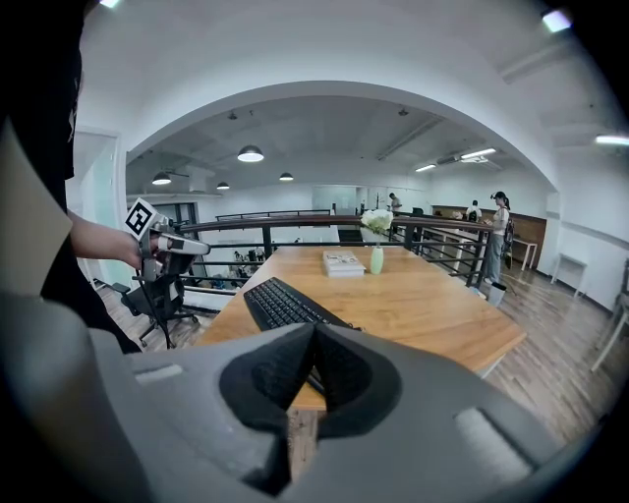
nearer the camera? the keyboard at [280, 304] or point [376, 257]
Answer in JSON.
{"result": "keyboard at [280, 304]"}
How far is point [287, 248] from me, looking through this camera, in millimetres? No need to be exact. Answer in JSON.
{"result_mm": 1116}
does the camera sit more than 3400 millimetres from point [219, 268]
Answer in JSON.
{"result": true}
Determine whether point [325, 172] or point [274, 119] is closer to the camera. Answer in JSON.
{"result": "point [274, 119]"}
Can you tell me which is farther away, point [384, 357] or point [334, 250]? Answer in JSON.
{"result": "point [334, 250]"}
